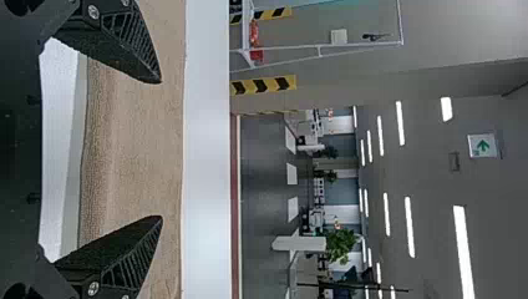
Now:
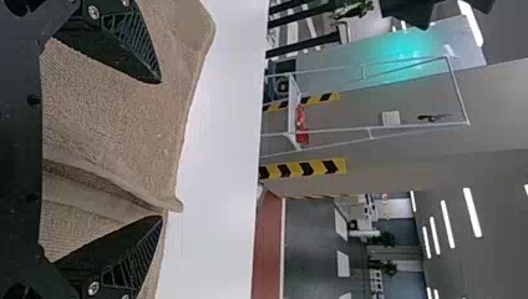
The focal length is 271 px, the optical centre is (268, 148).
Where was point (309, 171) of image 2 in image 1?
[263, 88]
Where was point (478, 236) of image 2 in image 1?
[402, 144]
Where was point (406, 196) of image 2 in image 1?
[349, 113]
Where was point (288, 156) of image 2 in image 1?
[243, 73]
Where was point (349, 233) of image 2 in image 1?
[297, 147]
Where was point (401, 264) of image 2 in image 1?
[340, 172]
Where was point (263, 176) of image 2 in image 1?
hidden
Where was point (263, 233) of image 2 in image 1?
hidden
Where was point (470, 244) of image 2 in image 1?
[395, 152]
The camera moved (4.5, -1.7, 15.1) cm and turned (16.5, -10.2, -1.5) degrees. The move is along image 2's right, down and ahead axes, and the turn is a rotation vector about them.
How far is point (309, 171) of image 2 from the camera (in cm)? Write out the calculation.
Match in image 1: (263, 88)
Lens distortion: small
Corrected for the turn = (263, 88) rotated by (-16.5, 10.2, 1.5) degrees = (312, 167)
Parallax in y = 167 − 171 = -4 px, too small to triangulate
Depth ≈ 215.1 cm
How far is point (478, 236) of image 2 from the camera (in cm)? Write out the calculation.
Match in image 1: (402, 144)
Lens distortion: small
Corrected for the turn = (402, 144) rotated by (-16.5, 10.2, 1.5) degrees = (476, 233)
Parallax in y = 233 − 236 = -3 px, too small to triangulate
Depth ≈ 493.5 cm
